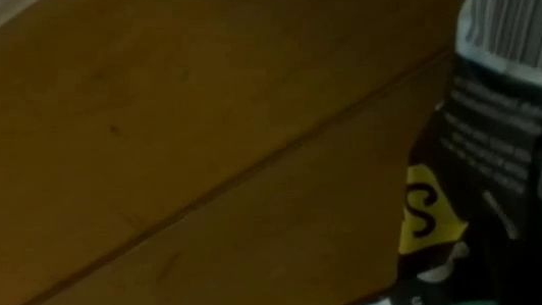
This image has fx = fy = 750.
the point at x=136, y=180 depth	262mm
estimated depth of the point at x=541, y=167	155mm
the point at x=186, y=71 camera distance	250mm
the point at x=59, y=265 depth estimate	275mm
the point at x=60, y=271 depth estimate	275mm
